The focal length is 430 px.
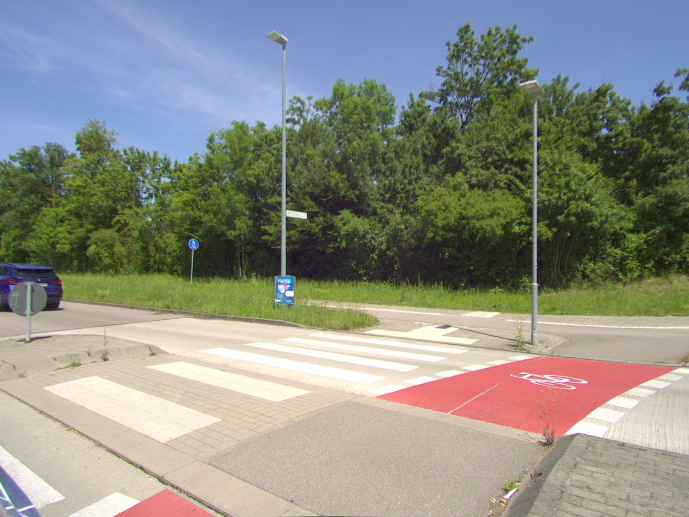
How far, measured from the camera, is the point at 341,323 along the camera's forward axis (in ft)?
36.7

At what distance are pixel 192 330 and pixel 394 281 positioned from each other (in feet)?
42.8

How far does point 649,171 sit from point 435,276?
1063cm

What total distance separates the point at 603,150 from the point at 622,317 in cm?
1276

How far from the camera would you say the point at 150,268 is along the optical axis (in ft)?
119

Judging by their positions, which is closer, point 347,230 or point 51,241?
point 347,230

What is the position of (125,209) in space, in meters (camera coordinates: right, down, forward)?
(-21.77, -4.73, 42.15)

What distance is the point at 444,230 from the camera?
19.7 meters

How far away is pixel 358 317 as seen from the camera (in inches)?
479

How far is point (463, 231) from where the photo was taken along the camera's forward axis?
1899cm

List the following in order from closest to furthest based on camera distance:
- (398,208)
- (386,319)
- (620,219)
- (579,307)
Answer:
(386,319)
(579,307)
(620,219)
(398,208)

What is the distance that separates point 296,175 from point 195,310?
13280mm

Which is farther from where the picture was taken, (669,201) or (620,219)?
(620,219)

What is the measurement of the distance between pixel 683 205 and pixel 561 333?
12.3 meters

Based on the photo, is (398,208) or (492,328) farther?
(398,208)

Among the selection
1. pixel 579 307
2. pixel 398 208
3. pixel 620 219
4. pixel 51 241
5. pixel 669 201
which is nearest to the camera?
pixel 579 307

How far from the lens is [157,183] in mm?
45598

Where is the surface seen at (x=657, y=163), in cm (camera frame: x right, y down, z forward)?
(1367, -404, 1921)

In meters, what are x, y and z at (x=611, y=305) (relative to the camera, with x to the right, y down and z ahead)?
(9.14, 1.55, 15.00)

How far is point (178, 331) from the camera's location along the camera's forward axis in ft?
35.0

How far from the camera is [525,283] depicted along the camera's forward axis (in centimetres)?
1890

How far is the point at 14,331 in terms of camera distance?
32.4 ft

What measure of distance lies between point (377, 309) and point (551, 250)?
28.4ft
